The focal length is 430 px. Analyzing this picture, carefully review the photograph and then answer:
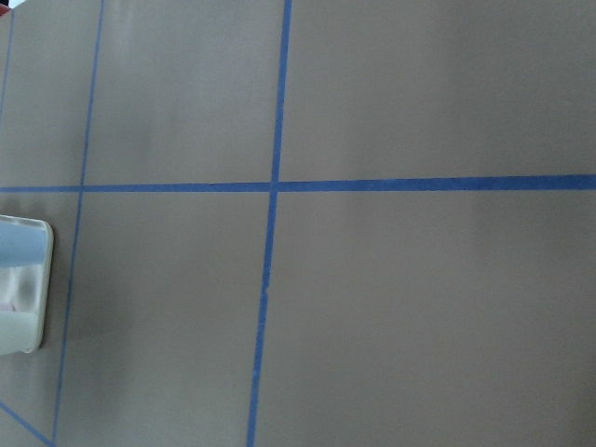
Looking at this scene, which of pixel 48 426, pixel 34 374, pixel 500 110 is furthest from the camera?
pixel 34 374

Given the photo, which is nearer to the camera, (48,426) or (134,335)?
(134,335)

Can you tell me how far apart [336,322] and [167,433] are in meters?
0.271

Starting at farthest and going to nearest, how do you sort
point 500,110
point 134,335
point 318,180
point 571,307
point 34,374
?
point 34,374 → point 134,335 → point 318,180 → point 500,110 → point 571,307

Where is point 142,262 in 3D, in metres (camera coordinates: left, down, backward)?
(0.203, 0.052, -0.557)

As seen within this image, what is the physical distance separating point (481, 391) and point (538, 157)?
0.165 meters

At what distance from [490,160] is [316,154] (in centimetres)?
15.5

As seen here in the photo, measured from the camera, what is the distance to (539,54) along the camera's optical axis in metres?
0.296

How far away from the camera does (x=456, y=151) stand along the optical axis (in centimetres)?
32.5

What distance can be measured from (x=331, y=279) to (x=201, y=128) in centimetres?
25.2

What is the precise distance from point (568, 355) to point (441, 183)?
0.141 meters

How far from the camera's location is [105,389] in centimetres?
58.0

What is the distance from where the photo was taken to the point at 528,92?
0.299 metres

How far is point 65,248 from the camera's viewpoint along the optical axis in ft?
2.259

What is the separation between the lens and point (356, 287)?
365 mm

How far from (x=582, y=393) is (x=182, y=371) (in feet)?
1.264

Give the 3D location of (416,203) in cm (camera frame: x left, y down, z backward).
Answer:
(-9.3, -1.5, -34.0)

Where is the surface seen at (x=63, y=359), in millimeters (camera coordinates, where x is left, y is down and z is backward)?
(361, 211, -659)

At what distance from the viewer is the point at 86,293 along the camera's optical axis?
635mm

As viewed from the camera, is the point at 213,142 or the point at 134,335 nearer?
the point at 213,142

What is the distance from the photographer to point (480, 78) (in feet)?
1.046

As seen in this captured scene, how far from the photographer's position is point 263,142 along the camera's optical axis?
44.7 cm

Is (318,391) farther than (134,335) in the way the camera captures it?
No
